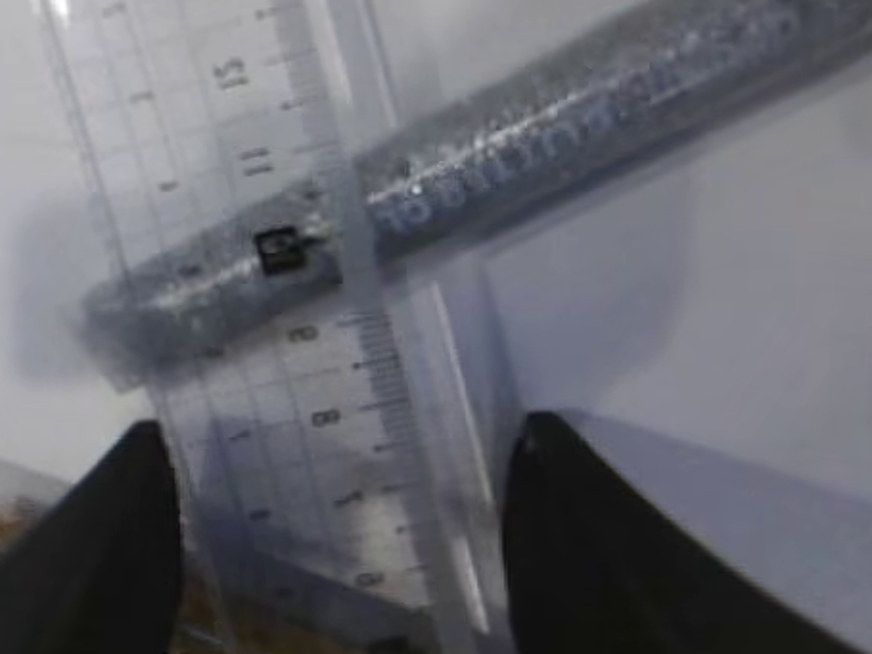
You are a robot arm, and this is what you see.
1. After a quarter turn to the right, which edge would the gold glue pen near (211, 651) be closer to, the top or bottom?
top
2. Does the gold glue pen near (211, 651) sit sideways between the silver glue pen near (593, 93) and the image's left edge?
yes
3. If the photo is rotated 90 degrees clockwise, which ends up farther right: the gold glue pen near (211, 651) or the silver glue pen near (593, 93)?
the silver glue pen
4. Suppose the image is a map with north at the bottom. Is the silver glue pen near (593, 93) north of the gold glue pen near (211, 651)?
no
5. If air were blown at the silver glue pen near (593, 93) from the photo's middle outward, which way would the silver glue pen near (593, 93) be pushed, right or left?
right
